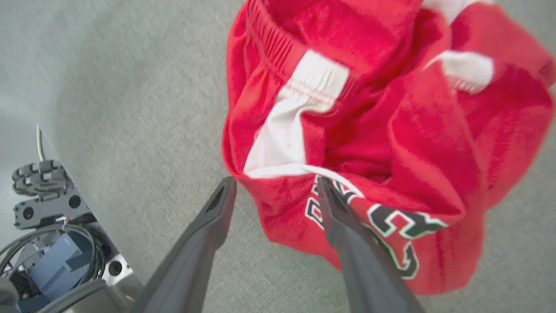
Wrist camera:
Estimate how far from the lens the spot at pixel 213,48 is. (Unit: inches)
around 6.2 inches

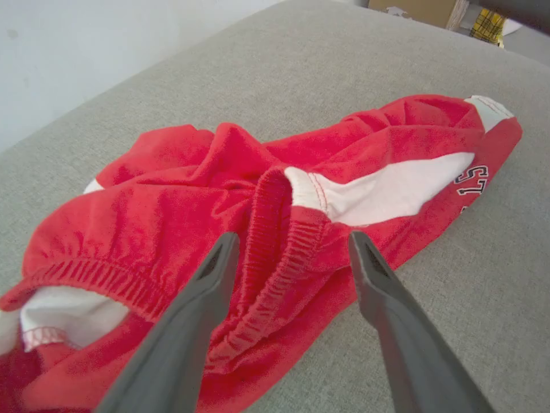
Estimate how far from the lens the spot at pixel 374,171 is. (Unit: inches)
around 6.3 inches

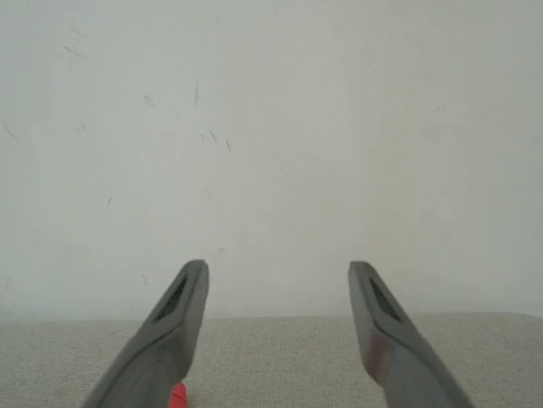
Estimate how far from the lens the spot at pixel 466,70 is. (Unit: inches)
around 17.5 inches

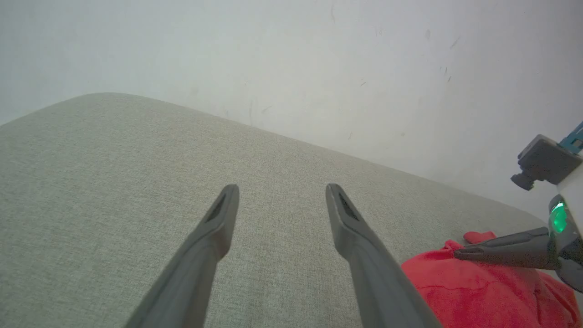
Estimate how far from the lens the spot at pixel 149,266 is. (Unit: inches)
around 6.5 inches

